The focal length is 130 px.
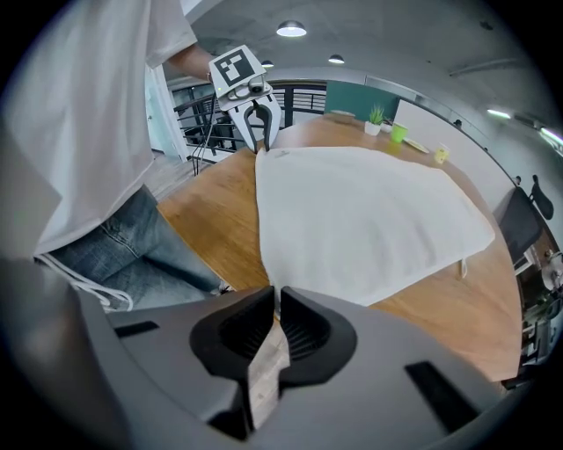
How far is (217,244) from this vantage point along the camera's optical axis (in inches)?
5.99

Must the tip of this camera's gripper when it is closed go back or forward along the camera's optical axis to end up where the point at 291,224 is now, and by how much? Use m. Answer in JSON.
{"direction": "forward", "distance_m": 0.056}

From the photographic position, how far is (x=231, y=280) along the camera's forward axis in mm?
127

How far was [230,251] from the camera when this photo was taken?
0.146m

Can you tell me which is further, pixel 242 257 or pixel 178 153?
pixel 178 153

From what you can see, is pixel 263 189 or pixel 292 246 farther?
pixel 263 189

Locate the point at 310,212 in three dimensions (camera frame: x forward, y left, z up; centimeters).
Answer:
(17.3, -4.0, 1.3)

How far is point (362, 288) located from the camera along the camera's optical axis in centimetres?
11.1

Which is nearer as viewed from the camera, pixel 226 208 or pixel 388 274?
pixel 388 274

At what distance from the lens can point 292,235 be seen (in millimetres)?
153

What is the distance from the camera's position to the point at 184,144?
77.85 inches

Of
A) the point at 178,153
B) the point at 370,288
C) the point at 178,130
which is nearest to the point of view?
the point at 370,288

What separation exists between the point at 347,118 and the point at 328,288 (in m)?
0.707

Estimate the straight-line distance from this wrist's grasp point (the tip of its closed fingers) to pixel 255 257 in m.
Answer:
0.043

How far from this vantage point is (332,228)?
15.6 centimetres

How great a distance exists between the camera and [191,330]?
0.041 m

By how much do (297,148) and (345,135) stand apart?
250 mm

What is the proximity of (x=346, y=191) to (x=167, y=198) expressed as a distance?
1.090 ft

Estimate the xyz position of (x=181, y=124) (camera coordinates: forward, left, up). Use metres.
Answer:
(3.075, 3.166, 3.144)

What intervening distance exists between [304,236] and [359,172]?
19.1cm

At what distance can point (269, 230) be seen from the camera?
159mm

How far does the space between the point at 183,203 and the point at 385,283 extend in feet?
1.029

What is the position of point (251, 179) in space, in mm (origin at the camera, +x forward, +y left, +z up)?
(230, 52, 77)

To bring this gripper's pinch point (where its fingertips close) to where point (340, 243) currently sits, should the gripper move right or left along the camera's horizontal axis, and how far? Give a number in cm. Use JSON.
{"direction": "right", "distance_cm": 7.7}

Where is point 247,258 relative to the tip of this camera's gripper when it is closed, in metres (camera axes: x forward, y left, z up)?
(0.035, 0.029, 0.012)

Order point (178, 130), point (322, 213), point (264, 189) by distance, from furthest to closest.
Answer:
point (178, 130) → point (264, 189) → point (322, 213)

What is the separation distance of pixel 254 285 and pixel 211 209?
13.2 centimetres
